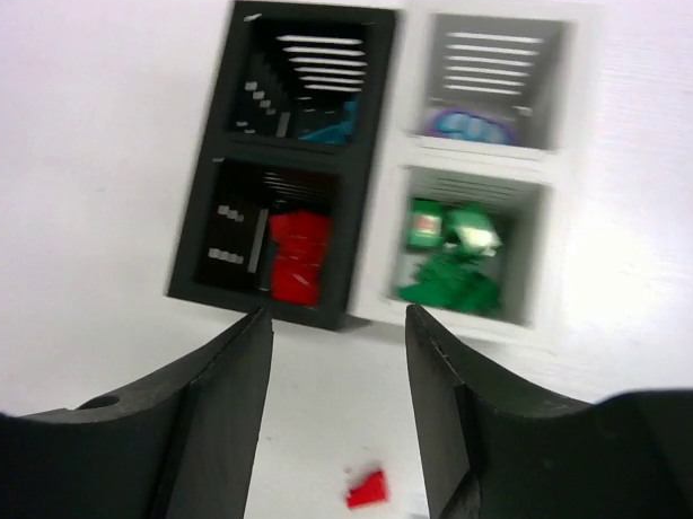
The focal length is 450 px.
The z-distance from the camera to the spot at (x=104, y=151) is 43.1cm.
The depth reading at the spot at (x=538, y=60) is 27.4cm.
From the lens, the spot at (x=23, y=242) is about 43.7cm away.
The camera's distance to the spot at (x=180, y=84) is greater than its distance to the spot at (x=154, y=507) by 35.8cm.
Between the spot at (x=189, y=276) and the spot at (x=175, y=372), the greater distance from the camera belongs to the spot at (x=189, y=276).
